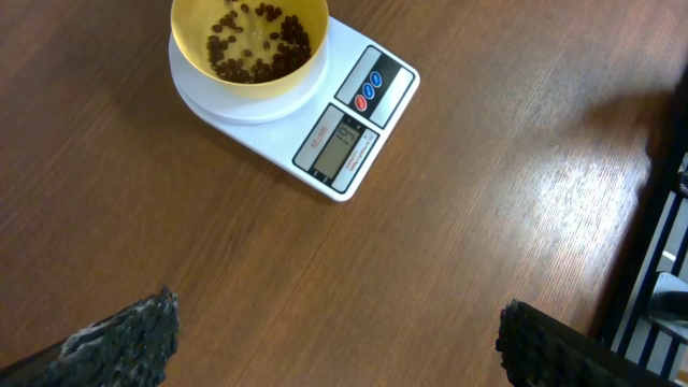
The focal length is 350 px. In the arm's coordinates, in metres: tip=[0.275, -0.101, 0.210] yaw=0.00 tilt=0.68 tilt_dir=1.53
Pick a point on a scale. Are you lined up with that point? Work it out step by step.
Scale: at (318, 128)
Spot straight below the gripper: (334, 285)
Gap right in the image ~ -0.017 m
Gap up in the image ~ 0.139 m
Image right, in the arm's axes = (cos(yaw), sin(yaw)) = (cos(0.00), sin(0.00)) = (1.000, 0.000)
Image up, in the arm's axes = (-sin(yaw), cos(yaw)) = (0.000, 1.000)
Move = gap right * image right + gap up * image up = -0.017 * (1.000, 0.000) + 0.139 * (0.000, 1.000) = (-0.017, 0.139) m
Goal = tip + move = (0.275, -0.101) + (-0.017, 0.139) = (0.258, 0.038) m
Distance to move = sqrt((-0.017)**2 + 0.139**2) = 0.140 m
Lined up (within 0.02 m)? 0.140 >= 0.02, so no
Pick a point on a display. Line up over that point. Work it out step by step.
Display: at (345, 138)
Spot straight below the gripper: (334, 285)
Gap right in the image ~ 0.008 m
Gap up in the image ~ 0.132 m
Image right, in the arm's axes = (cos(yaw), sin(yaw)) = (cos(0.00), sin(0.00)) = (1.000, 0.000)
Image up, in the arm's axes = (-sin(yaw), cos(yaw)) = (0.000, 1.000)
Move = gap right * image right + gap up * image up = 0.008 * (1.000, 0.000) + 0.132 * (0.000, 1.000) = (0.008, 0.132) m
Goal = tip + move = (0.275, -0.101) + (0.008, 0.132) = (0.283, 0.031) m
Distance to move = sqrt(0.008**2 + 0.132**2) = 0.132 m
Lined up already (within 0.02 m)? 0.132 >= 0.02, so no
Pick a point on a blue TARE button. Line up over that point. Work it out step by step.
Blue TARE button: at (376, 79)
Spot straight below the gripper: (334, 285)
Gap right in the image ~ 0.038 m
Gap up in the image ~ 0.193 m
Image right, in the arm's axes = (cos(yaw), sin(yaw)) = (cos(0.00), sin(0.00)) = (1.000, 0.000)
Image up, in the arm's axes = (-sin(yaw), cos(yaw)) = (0.000, 1.000)
Move = gap right * image right + gap up * image up = 0.038 * (1.000, 0.000) + 0.193 * (0.000, 1.000) = (0.038, 0.193) m
Goal = tip + move = (0.275, -0.101) + (0.038, 0.193) = (0.313, 0.092) m
Distance to move = sqrt(0.038**2 + 0.193**2) = 0.197 m
Lined up already (within 0.02 m)? 0.197 >= 0.02, so no
